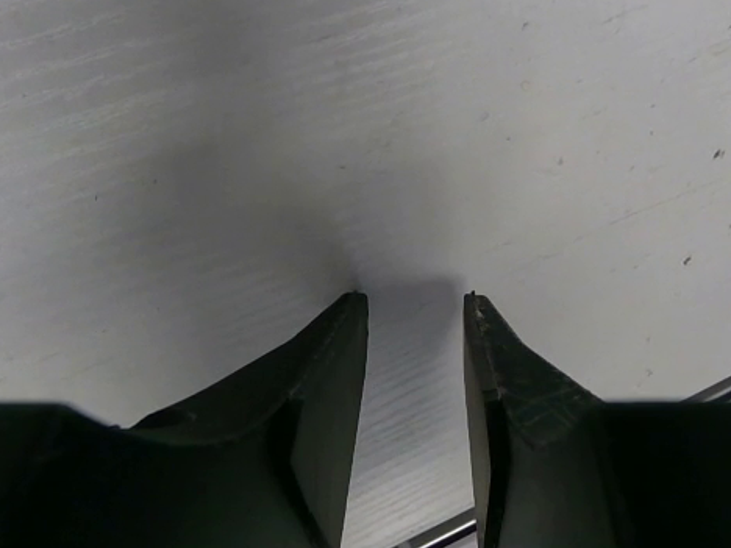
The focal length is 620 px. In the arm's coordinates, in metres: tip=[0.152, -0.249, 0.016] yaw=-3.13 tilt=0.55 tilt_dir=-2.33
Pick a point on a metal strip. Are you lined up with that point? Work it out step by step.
Metal strip: at (458, 528)
Where the gripper would land: (403, 293)
Gap right in the picture ≈ 0.018 m
Gap up in the picture ≈ -0.105 m
Picture right, in the arm's axes = (cos(yaw), sin(yaw)) = (cos(-3.13), sin(-3.13)) = (-1.000, -0.012)
Picture up, in the arm's axes = (-sin(yaw), cos(yaw)) = (0.012, -1.000)
Move = gap right × picture right + gap up × picture up = 0.018 × (-1.000, -0.012) + (-0.105) × (0.012, -1.000) = (-0.019, 0.105) m
Target = tip + move = (0.152, -0.249) + (-0.019, 0.105) = (0.133, -0.144) m
Length of the move = √((-0.019)² + 0.105²) = 0.107 m
Lined up (within 0.02 m)? 0.107 ≥ 0.02, so no
